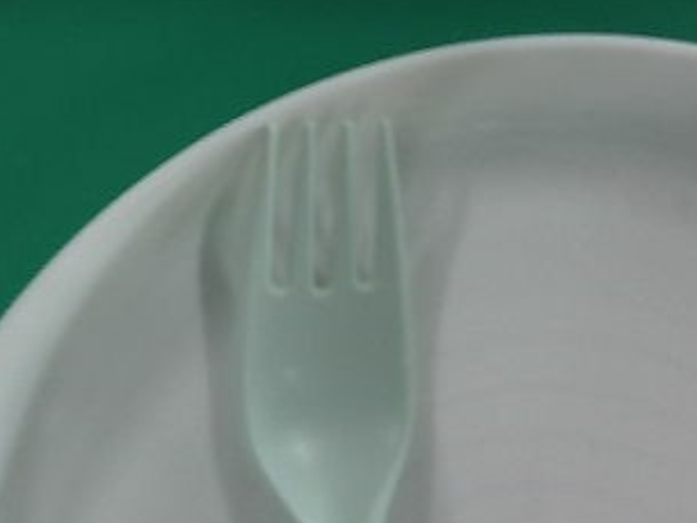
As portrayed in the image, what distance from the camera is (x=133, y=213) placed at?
0.438 feet

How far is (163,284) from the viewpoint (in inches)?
5.68

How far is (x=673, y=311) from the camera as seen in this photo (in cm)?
15.5

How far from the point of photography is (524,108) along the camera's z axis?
0.470 ft

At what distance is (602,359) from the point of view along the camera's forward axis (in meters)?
0.156

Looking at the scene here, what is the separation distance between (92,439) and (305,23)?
6.8cm

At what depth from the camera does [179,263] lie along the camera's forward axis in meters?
0.143

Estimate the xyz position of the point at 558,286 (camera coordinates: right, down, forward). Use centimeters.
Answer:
(3.0, 0.3, 15.4)

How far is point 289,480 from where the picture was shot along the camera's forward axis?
14.8 centimetres

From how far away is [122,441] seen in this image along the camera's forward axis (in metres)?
0.150

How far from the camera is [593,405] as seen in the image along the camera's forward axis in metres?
0.156

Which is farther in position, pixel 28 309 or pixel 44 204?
pixel 44 204

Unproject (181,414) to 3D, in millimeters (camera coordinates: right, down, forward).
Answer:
(-24, 22, 151)

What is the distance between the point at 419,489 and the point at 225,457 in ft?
0.092

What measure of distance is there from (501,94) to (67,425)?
75 mm

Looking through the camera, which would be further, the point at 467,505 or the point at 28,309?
the point at 467,505

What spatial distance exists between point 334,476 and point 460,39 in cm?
6.6

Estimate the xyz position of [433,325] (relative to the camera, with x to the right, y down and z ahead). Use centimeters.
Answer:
(1.2, 0.9, 15.3)

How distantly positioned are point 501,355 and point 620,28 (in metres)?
0.052

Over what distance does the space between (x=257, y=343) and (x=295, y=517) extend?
2.4 centimetres
